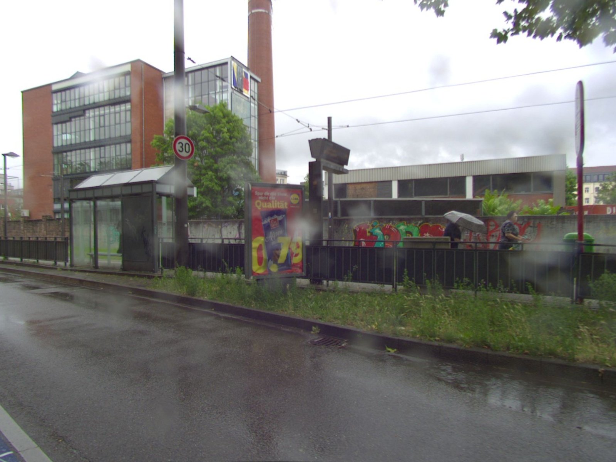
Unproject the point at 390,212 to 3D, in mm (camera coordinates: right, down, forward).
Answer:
(3671, -797, 17574)

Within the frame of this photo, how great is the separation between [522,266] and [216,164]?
103 ft

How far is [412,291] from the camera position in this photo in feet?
24.2

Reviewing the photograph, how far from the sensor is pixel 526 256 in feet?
22.3

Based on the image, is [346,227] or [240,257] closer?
[240,257]

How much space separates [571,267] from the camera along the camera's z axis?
21.5 feet

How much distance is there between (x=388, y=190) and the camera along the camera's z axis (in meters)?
23.9

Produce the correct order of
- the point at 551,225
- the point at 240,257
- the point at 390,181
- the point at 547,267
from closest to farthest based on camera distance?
the point at 547,267 < the point at 240,257 < the point at 551,225 < the point at 390,181

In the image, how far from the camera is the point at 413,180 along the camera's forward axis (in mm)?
23421

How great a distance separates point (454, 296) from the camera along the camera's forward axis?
22.4 ft

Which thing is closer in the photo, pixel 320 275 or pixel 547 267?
pixel 547 267

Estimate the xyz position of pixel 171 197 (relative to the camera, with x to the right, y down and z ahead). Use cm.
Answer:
(-404, -97, 1110)

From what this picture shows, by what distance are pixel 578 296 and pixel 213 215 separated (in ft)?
96.7

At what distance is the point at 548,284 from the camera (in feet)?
21.9

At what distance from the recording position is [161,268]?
356 inches

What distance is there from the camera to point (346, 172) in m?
9.59

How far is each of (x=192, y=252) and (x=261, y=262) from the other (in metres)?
3.17

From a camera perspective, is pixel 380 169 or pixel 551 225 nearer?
pixel 551 225

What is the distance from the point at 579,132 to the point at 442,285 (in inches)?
131

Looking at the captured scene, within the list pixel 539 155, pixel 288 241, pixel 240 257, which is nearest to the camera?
pixel 288 241

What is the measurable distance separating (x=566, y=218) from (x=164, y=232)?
1551 centimetres

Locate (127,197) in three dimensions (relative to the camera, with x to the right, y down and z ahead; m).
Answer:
(-5.36, -0.96, 11.00)

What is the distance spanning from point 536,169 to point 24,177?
51.3 metres
